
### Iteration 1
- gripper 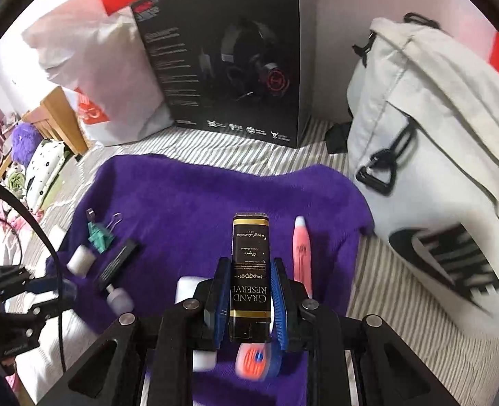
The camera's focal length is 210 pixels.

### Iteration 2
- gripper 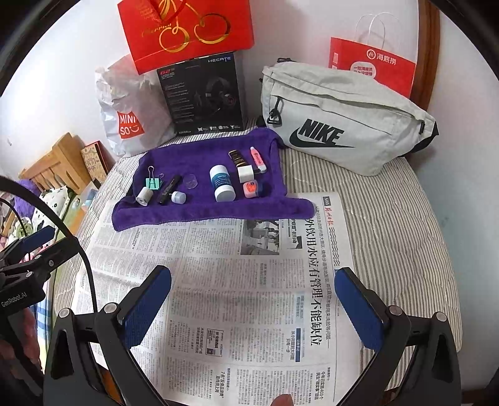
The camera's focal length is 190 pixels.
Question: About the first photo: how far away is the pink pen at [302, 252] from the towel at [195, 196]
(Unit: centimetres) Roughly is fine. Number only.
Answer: 13

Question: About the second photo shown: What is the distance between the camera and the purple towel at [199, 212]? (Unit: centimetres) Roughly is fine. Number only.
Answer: 32

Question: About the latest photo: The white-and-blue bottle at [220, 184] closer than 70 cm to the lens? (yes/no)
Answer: Yes.

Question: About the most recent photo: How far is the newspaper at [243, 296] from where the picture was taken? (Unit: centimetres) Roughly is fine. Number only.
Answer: 25

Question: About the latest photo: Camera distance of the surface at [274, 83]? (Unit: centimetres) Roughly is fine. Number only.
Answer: 35

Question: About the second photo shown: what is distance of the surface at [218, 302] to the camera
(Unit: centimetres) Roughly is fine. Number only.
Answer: 25

